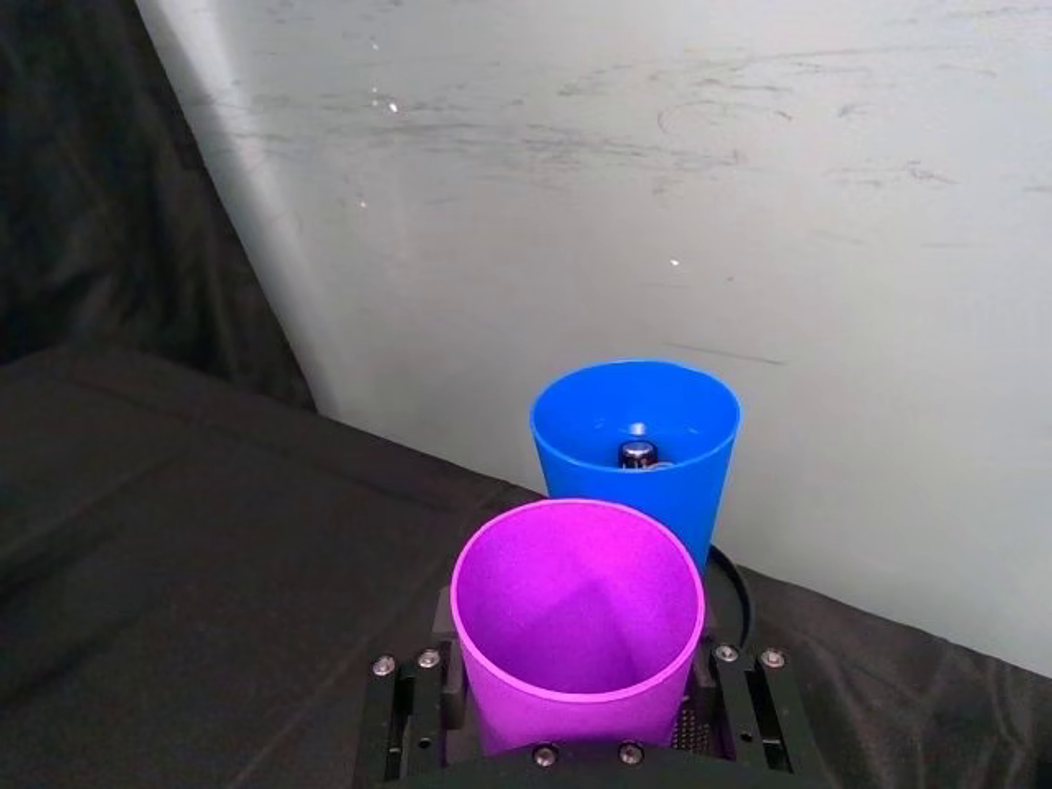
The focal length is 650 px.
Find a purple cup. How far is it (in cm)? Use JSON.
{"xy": [579, 600], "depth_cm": 14.0}
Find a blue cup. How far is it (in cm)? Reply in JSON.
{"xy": [666, 403], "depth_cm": 20.1}
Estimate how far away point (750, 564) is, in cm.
78.6
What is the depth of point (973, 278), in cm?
49.0
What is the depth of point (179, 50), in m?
0.818
